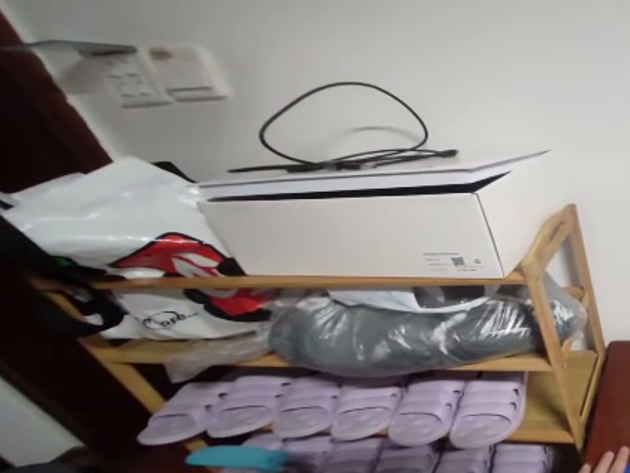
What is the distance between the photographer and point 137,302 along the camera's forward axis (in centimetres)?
92.6

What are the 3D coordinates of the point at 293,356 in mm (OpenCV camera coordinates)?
(-25, 200, 721)

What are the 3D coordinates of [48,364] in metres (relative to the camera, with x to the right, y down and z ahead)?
(-0.632, 0.474, 1.928)

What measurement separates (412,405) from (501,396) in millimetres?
139

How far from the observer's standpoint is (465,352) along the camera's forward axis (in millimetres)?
574

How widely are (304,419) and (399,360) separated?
13.44 inches

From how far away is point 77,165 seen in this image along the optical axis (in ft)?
3.680

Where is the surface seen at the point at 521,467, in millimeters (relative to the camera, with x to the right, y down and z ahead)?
(286, 502, 742)

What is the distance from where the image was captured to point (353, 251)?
593 millimetres

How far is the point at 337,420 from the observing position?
32.98 inches

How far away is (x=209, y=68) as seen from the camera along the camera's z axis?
2.800 feet

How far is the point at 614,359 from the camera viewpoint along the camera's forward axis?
27.46 inches

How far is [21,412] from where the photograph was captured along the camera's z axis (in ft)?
6.460

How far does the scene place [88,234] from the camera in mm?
771
